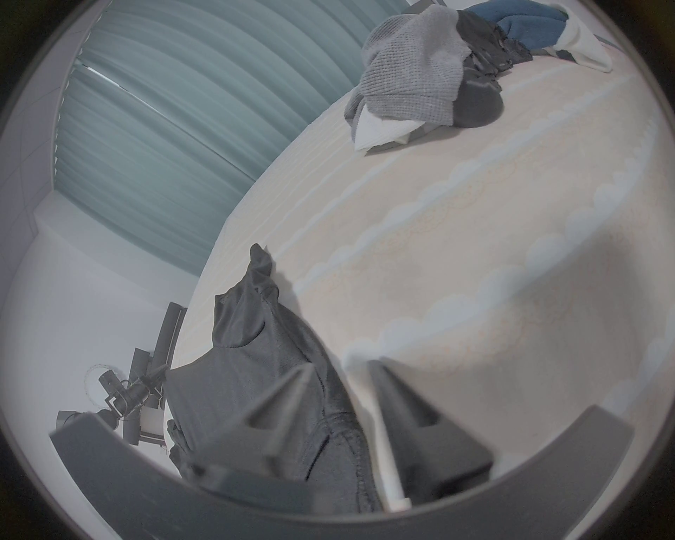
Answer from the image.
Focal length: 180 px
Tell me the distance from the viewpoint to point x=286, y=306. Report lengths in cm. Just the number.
17.2
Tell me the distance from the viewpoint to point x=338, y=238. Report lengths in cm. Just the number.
16.2
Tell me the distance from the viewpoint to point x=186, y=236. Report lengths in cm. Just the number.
154.5
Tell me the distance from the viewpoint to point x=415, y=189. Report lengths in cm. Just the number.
12.7
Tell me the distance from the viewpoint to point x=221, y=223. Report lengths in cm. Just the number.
153.3
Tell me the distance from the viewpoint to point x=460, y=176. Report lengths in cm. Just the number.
10.4
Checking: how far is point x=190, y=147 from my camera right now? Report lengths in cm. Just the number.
94.6
